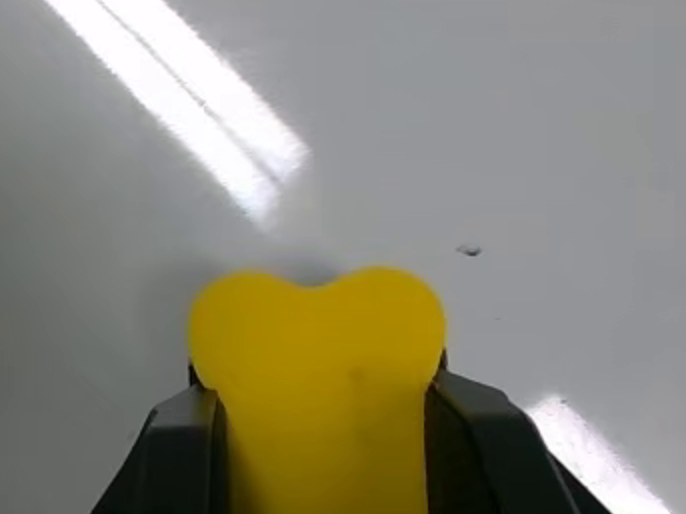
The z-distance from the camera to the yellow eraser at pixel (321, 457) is 9 cm.
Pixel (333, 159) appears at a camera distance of 13 cm.
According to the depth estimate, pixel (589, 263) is 13 cm from the camera.
